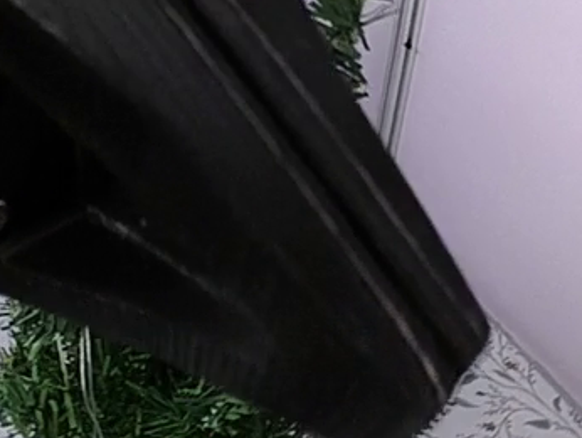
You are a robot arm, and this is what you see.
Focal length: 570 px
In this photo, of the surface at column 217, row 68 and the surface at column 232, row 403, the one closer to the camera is the surface at column 217, row 68.
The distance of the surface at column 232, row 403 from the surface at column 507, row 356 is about 56.7 centimeters.
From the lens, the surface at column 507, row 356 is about 66.1 centimeters away.
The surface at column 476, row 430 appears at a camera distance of 55.7 centimeters.
